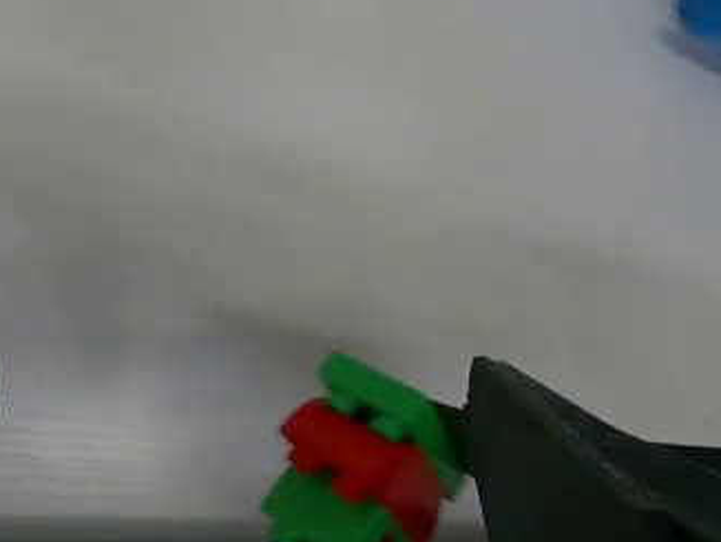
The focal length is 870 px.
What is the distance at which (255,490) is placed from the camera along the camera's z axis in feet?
1.213

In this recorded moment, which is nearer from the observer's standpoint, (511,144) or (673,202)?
(511,144)

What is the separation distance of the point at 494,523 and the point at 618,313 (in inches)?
14.82

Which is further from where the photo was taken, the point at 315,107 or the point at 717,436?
the point at 717,436

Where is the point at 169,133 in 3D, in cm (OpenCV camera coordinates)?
(-6.9, -4.9, 30.8)

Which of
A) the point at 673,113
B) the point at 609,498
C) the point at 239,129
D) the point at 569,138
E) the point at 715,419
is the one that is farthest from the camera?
the point at 715,419

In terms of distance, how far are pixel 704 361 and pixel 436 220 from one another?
0.247 metres

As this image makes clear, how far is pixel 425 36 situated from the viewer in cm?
36.8

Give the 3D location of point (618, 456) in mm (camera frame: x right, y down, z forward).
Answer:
(28, 21, 100)

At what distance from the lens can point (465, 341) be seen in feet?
1.394

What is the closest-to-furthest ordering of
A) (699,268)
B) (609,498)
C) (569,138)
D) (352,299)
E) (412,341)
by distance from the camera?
(609,498) → (352,299) → (412,341) → (569,138) → (699,268)

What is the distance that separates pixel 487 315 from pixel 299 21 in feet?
0.571

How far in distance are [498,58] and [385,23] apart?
0.065 metres

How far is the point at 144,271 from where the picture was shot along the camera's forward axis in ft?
1.033

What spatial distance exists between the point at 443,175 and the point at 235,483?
161 mm

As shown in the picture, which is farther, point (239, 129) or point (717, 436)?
point (717, 436)

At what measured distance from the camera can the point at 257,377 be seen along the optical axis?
356mm

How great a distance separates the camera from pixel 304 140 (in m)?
0.343

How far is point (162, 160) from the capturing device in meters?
0.309

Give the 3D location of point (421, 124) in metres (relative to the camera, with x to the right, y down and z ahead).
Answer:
(0.025, -0.062, 0.377)

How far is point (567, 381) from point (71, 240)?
0.287 m

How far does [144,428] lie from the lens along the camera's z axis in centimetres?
33.0

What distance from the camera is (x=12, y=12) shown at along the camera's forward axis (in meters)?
0.266
